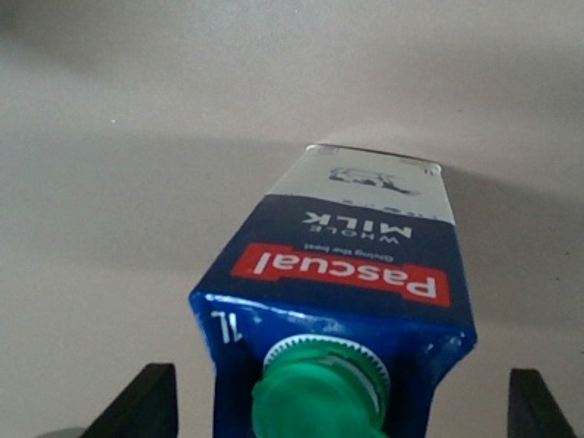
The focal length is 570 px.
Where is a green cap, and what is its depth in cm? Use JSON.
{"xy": [330, 427], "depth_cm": 12.4}
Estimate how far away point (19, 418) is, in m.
0.371
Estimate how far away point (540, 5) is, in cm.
29.3
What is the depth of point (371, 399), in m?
0.125
